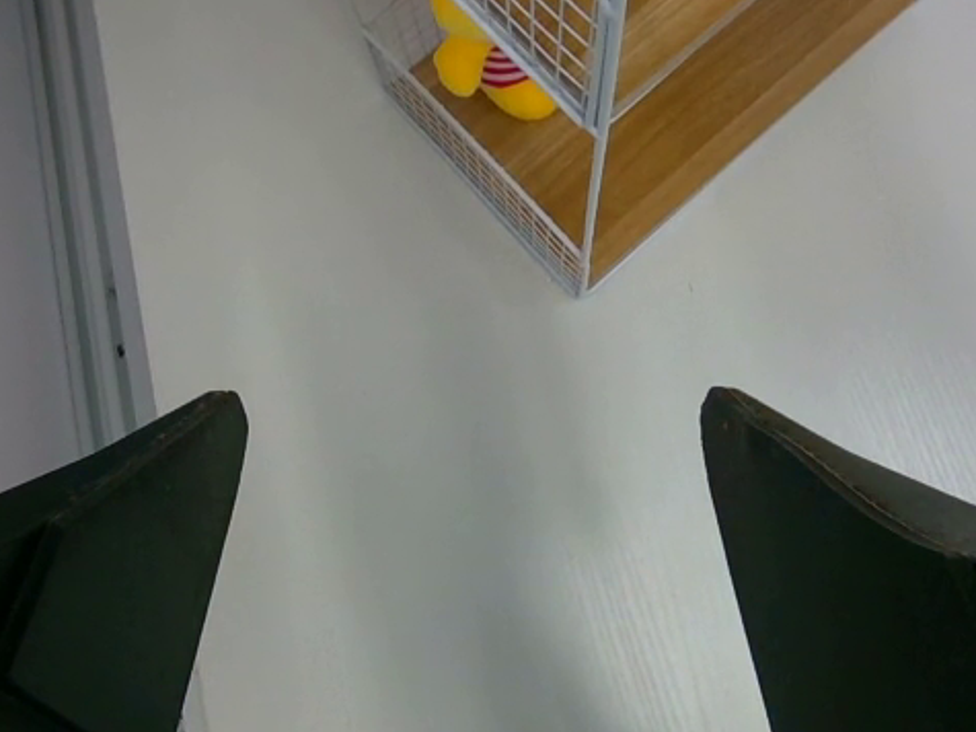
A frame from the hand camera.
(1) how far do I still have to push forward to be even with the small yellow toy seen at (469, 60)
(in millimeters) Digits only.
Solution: 314
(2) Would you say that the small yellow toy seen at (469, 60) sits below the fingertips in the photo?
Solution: no
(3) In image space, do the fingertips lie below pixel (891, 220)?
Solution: yes
